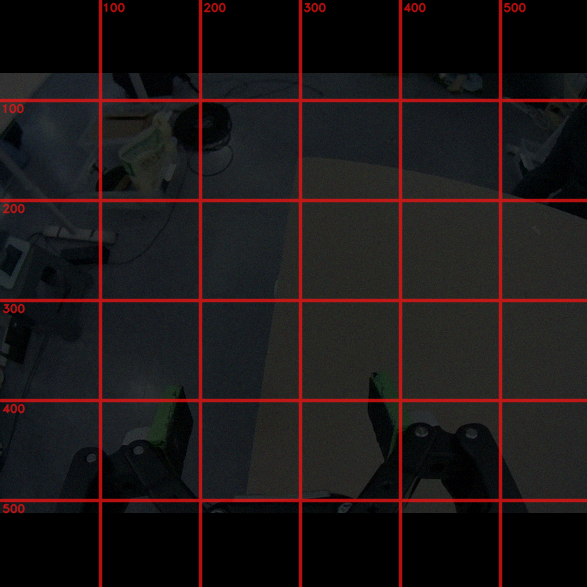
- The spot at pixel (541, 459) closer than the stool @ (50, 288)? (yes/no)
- Yes.
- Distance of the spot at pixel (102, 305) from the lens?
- 1.4 m.
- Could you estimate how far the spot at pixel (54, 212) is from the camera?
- 1.3 m.
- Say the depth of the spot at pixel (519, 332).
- 0.4 m.
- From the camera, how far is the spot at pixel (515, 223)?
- 0.5 m.
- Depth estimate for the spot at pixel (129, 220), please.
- 1.5 m.
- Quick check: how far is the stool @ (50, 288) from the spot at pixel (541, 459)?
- 2.0 m.
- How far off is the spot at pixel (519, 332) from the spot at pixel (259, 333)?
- 1.1 m.
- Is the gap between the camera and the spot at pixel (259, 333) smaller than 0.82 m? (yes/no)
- No.
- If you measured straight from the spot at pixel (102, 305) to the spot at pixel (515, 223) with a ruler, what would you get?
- 1.6 m.
